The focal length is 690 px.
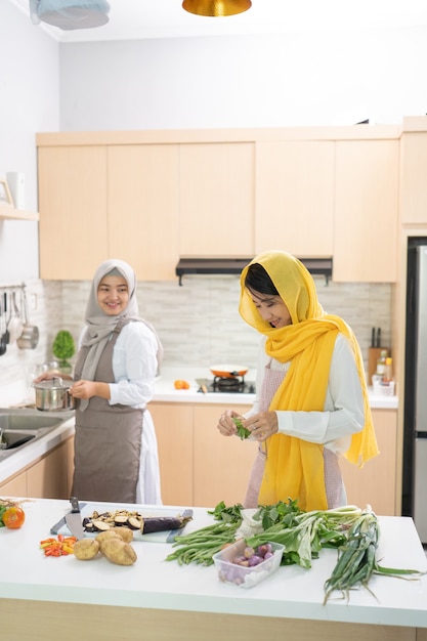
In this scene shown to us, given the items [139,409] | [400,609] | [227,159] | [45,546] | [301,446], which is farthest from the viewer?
[227,159]

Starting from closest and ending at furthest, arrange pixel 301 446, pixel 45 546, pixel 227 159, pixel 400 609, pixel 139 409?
1. pixel 400 609
2. pixel 45 546
3. pixel 301 446
4. pixel 139 409
5. pixel 227 159

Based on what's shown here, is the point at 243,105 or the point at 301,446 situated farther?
the point at 243,105

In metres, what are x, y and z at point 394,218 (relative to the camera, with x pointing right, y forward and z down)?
(1.01, 3.86, -0.57)

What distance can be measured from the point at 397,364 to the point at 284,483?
1.72 meters

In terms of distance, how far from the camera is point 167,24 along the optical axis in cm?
419

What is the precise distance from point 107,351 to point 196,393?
877 millimetres

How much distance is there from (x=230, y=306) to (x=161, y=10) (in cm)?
179

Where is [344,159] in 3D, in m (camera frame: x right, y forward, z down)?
(0.73, 3.87, -0.90)

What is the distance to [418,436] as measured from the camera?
3.65 metres

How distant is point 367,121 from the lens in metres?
3.88

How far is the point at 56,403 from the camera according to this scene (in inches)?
117

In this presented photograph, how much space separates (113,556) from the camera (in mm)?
1710

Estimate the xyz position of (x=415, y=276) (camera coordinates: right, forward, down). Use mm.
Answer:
(1062, 3643, -229)

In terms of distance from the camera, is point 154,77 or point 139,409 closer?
point 139,409

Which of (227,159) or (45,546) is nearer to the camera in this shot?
(45,546)

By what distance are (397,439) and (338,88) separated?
6.97ft

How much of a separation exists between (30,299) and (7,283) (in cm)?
33

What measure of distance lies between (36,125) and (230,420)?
8.77 ft

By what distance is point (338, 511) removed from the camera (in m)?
1.98

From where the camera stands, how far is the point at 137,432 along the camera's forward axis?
317 cm

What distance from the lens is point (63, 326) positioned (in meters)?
4.55

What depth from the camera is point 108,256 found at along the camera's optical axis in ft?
13.5
